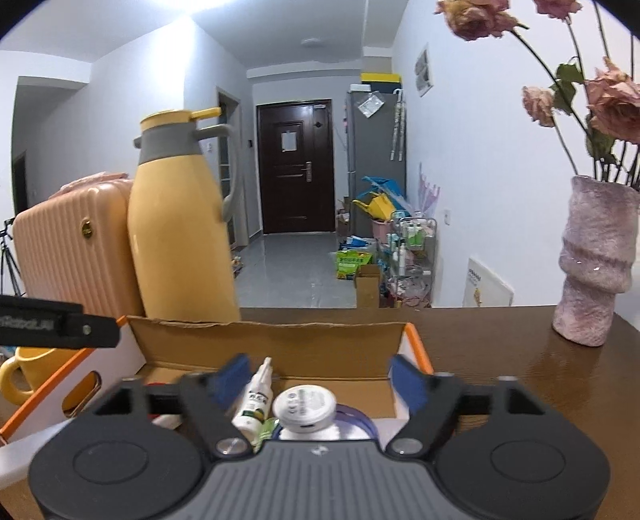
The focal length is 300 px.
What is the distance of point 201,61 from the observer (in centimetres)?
222.2

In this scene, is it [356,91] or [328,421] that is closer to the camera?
[328,421]

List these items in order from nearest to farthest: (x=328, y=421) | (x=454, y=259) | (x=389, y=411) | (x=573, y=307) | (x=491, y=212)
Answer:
(x=328, y=421)
(x=389, y=411)
(x=573, y=307)
(x=491, y=212)
(x=454, y=259)

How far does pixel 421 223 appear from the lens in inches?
69.76

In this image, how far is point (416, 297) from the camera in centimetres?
198.5

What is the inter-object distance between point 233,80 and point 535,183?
388.7 centimetres

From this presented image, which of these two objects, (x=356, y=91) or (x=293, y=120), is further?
(x=293, y=120)

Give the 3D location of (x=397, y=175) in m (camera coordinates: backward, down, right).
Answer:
(-2.652, -1.088, 0.733)

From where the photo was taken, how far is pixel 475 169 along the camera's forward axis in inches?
45.60

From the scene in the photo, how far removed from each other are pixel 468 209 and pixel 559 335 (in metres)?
1.088

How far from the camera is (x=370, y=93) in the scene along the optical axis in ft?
7.761

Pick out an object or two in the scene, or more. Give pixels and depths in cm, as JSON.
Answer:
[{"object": "white round disc", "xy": [306, 408], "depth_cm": 18.1}]

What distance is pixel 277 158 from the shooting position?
4289 mm

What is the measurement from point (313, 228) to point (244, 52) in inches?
113.71

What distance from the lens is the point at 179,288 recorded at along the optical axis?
346 mm

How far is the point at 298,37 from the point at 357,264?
2.882 metres

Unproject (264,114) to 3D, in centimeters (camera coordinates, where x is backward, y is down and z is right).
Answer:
(-403.3, -273.3, -88.3)

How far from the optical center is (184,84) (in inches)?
79.62
